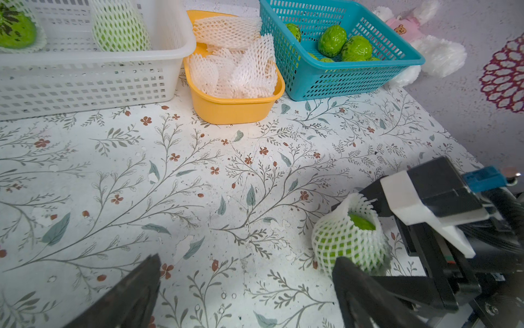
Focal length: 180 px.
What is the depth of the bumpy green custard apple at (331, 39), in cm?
48.0
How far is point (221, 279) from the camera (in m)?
0.210
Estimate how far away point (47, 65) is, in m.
0.188
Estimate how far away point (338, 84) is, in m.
0.384
